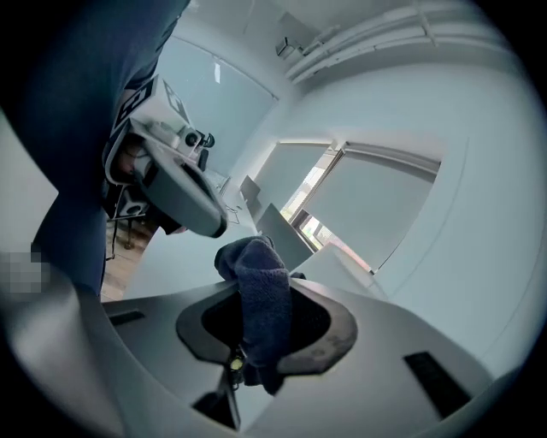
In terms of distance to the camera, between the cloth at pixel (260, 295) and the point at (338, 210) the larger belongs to the point at (338, 210).
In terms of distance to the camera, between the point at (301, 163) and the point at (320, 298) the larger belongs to the point at (301, 163).
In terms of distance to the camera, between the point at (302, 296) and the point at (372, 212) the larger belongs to the point at (372, 212).
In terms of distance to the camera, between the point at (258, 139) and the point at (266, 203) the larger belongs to the point at (258, 139).
